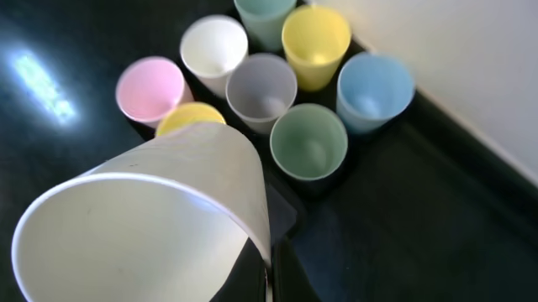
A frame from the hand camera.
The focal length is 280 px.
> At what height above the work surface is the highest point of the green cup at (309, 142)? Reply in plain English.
It reaches 8.1 cm.
